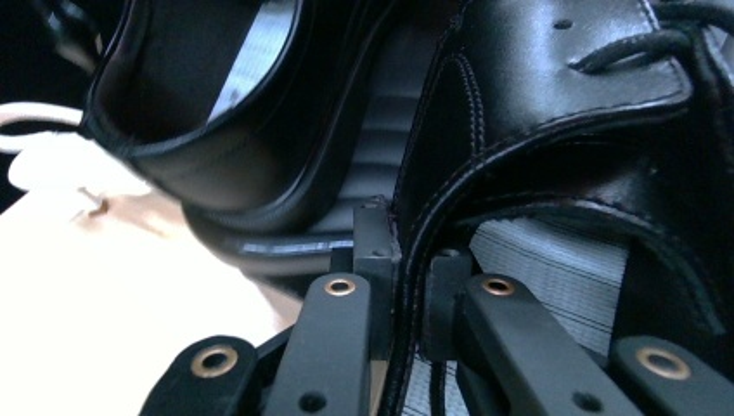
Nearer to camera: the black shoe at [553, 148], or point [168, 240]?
I'd say the black shoe at [553, 148].
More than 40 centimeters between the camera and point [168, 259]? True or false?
False
